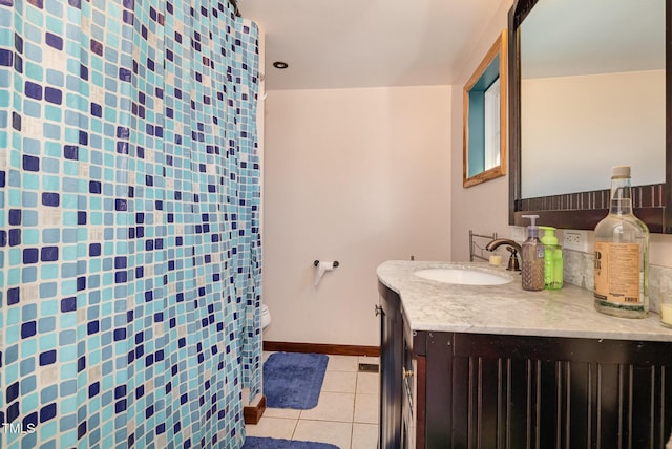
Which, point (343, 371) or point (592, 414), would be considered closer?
point (592, 414)

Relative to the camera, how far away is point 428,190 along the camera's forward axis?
101 inches

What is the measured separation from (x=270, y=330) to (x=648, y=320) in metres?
2.50

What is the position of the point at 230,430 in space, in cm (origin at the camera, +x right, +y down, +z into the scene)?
(-49, 96, 139)

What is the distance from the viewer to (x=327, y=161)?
8.67ft

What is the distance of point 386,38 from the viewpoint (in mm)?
1896

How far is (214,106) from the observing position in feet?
4.25

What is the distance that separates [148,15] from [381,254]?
2.13 metres

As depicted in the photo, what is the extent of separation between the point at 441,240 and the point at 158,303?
7.09 ft

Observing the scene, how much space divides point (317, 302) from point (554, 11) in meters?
2.34

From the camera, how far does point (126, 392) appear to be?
2.72 feet

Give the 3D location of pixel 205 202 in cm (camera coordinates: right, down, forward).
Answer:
(-53, -9, 122)

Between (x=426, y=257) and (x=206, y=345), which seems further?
(x=426, y=257)

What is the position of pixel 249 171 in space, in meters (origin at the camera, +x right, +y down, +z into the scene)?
(-0.49, -0.30, 1.69)

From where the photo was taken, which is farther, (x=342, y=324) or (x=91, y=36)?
(x=342, y=324)

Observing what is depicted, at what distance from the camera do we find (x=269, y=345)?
267cm

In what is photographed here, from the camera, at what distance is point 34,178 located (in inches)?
23.7

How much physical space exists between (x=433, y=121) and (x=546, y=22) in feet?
4.72

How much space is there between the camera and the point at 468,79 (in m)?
2.05

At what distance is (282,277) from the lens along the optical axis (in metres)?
2.68

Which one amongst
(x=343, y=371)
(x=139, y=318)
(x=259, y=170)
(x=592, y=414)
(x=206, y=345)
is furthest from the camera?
(x=343, y=371)

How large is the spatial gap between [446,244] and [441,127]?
3.27 ft

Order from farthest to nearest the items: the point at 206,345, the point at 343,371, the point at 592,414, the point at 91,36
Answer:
the point at 343,371 → the point at 206,345 → the point at 91,36 → the point at 592,414
